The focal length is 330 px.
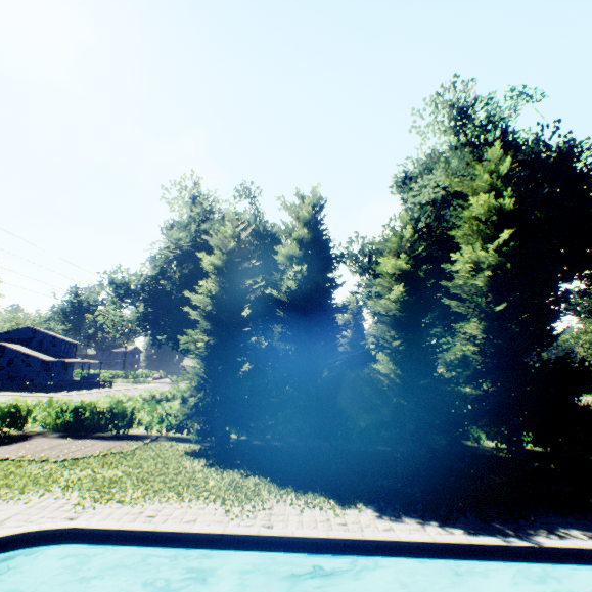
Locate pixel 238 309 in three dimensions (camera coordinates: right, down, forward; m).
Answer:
(-3.01, 0.72, 17.05)

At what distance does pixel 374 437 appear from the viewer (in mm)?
18801

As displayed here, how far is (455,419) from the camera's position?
15869 mm

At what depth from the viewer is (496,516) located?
910cm

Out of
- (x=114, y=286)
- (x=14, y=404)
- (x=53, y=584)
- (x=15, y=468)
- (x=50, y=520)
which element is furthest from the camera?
(x=114, y=286)

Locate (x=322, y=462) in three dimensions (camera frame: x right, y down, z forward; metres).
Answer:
(1.13, 7.18, 13.88)

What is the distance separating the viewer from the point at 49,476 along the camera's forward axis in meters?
11.0

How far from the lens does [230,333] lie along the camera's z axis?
17126 mm

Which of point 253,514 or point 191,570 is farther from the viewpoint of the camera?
point 253,514

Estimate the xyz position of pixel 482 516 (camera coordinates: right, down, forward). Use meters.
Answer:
(5.22, 6.21, 9.11)

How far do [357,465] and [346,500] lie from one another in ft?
12.6

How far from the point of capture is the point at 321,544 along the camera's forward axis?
7612 mm

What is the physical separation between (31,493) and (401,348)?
15511 millimetres

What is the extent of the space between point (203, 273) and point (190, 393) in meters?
17.9

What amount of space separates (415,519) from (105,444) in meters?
14.6

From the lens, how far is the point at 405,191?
32.8m

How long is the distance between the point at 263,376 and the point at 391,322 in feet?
23.0

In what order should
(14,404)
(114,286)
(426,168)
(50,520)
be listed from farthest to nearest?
1. (114,286)
2. (426,168)
3. (14,404)
4. (50,520)

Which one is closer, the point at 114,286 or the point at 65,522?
the point at 65,522

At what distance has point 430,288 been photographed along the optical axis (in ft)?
55.9

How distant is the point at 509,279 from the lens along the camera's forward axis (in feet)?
54.1

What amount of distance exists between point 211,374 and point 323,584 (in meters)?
10.3
